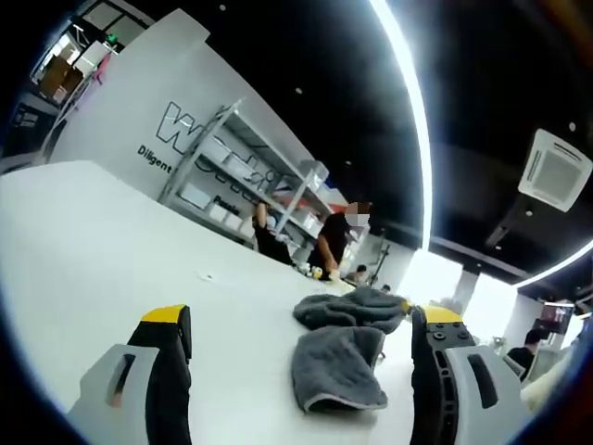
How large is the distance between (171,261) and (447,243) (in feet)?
19.912

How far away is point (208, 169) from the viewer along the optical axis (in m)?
2.377

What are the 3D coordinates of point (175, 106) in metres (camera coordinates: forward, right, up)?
(1.738, -1.528, 1.427)

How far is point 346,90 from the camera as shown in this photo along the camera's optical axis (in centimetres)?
195.7

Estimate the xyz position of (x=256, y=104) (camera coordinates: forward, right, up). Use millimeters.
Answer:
(2547, -664, 1792)

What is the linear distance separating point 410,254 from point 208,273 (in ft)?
21.770

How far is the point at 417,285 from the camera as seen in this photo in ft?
16.692

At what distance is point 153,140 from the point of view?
170.6 centimetres

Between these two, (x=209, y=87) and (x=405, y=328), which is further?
(x=209, y=87)

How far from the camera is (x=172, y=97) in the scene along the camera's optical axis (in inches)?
65.31

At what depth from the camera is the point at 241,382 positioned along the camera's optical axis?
140mm

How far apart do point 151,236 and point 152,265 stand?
0.145 m

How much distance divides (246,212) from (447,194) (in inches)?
142.99

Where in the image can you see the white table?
[102, 242]

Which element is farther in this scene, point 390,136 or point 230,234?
point 230,234

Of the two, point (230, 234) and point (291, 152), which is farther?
point (291, 152)

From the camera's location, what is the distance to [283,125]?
303.7 centimetres

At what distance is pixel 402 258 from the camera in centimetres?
581.1
